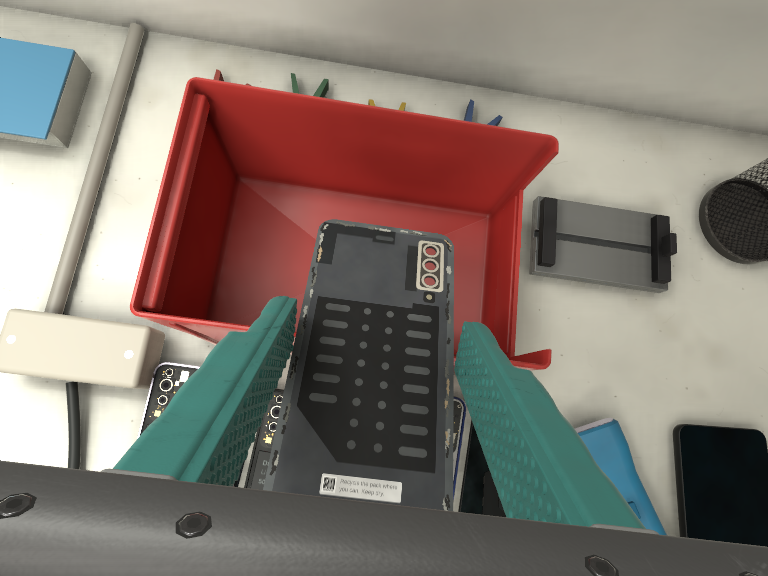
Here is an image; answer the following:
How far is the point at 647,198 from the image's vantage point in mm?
441

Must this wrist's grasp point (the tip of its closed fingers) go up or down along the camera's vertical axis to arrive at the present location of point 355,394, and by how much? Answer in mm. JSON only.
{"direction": "down", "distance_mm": 24}

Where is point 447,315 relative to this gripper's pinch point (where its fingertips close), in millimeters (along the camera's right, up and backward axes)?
(33, 7, -19)

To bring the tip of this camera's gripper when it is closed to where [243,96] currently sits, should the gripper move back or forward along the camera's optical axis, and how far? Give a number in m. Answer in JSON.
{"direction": "forward", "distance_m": 0.090}

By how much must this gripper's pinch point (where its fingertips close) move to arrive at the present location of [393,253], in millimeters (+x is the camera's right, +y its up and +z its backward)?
(8, 38, -36)

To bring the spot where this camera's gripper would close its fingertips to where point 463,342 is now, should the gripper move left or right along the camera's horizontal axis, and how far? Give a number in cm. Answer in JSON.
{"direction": "right", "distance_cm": 3.7}

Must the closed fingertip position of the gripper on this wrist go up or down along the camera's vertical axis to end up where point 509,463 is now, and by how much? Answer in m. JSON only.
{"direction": "down", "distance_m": 0.027}

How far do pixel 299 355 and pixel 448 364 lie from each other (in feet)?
0.22

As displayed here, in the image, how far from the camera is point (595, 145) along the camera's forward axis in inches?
17.68

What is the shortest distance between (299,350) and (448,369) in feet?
0.22

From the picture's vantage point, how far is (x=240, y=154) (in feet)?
1.21

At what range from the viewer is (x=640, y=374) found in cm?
40.1

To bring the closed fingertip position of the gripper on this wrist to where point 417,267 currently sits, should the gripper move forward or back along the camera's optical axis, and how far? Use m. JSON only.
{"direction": "forward", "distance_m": 0.032}

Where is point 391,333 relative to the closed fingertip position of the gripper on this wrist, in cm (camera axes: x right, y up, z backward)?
(0.6, 0.0, -1.0)

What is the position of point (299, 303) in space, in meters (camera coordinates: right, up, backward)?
(-0.069, -0.013, -0.384)

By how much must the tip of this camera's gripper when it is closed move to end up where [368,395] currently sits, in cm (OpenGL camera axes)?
(-0.4, -2.5, 0.7)

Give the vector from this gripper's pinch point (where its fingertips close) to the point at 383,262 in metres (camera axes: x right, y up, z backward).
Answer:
(0.003, 0.034, -0.032)

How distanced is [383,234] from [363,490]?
12.7 centimetres

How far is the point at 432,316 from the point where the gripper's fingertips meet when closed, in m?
0.03

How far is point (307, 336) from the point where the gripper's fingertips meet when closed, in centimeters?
3.2
